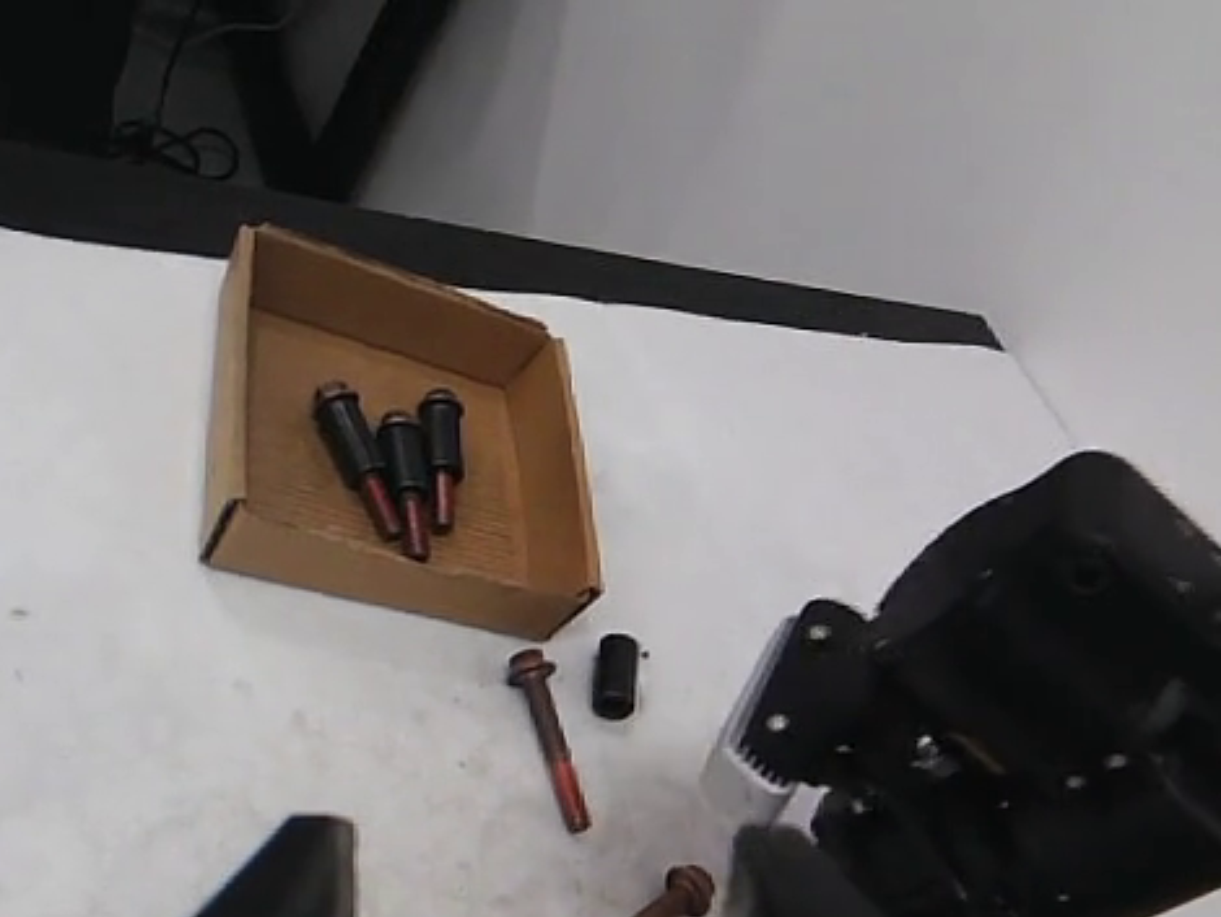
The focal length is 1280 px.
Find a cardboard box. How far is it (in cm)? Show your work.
Location: (232, 390)
Opposite edges: (211, 391), (588, 478)
Span in pixels = √((588 - 211)² + (478 - 391)²) = 387 px
Physical span ≈ 16.0 cm
Distance = focal length · physical span / span in pixels = 1280 · 16.0 / 387 = 52.9 cm
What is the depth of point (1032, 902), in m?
0.328
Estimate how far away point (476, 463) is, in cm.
57.8
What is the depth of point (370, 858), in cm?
43.6
